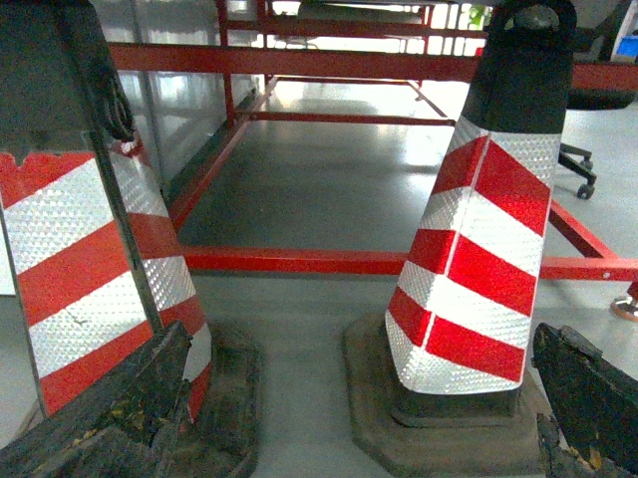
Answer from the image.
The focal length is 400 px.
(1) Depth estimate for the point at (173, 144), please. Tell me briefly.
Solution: The depth of the point at (173, 144) is 1320 mm.
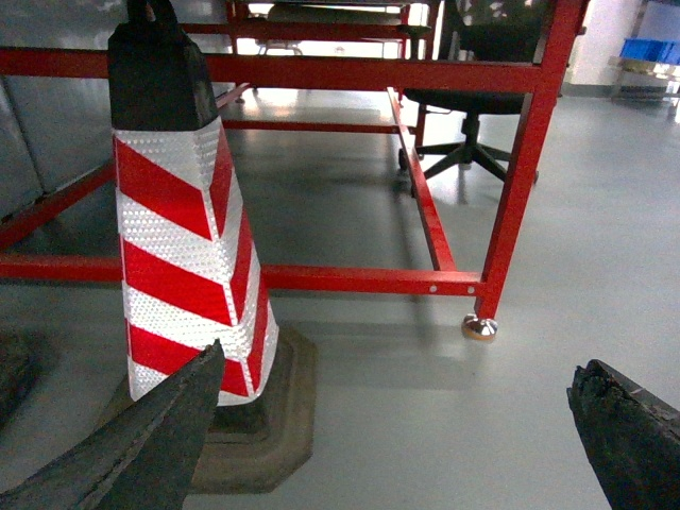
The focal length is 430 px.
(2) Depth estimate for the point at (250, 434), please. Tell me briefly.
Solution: The depth of the point at (250, 434) is 677 mm.
